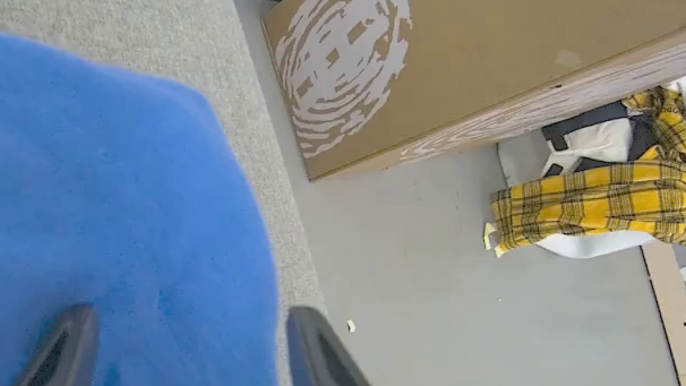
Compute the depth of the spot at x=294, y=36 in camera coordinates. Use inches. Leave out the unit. 30.7
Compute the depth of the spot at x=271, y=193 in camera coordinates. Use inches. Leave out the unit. 9.4
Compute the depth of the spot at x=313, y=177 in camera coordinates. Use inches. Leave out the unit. 30.8
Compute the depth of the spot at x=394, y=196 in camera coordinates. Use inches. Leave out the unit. 35.5
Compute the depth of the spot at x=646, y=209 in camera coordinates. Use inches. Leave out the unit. 39.8
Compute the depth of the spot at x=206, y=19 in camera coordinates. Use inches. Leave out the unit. 9.4
